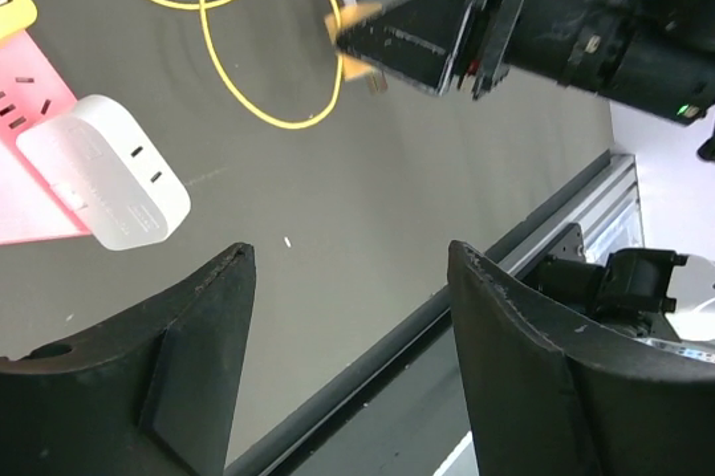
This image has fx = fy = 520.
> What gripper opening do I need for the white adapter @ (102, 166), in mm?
63 mm
